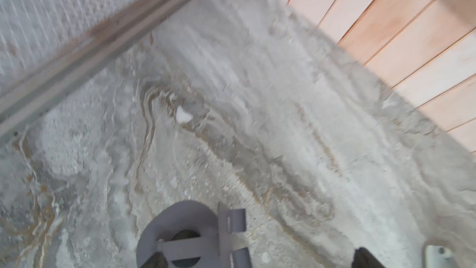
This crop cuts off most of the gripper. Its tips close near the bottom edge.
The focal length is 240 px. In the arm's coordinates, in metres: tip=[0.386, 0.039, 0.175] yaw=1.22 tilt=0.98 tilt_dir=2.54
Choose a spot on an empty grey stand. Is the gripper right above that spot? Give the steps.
Empty grey stand: pixel (184, 250)
Where the gripper would land: (197, 261)
Gap right in the picture ≈ -0.014 m
Gap up in the picture ≈ 0.010 m
Picture right, in the arm's axes = (cos(yaw), sin(yaw)) = (cos(1.22), sin(1.22)) = (0.344, 0.939)
Picture up, in the arm's axes = (-sin(yaw), cos(yaw)) = (-0.939, 0.344)
Move = gap right * picture right + gap up * picture up = -0.014 * (0.344, 0.939) + 0.010 * (-0.939, 0.344) = (-0.014, -0.010) m
Goal = tip + move = (0.386, 0.039) + (-0.014, -0.010) = (0.372, 0.029) m
Length of the move = sqrt((-0.014)^2 + (-0.010)^2) = 0.017 m
Lined up (within 0.02 m)? 0.017 < 0.02, so yes
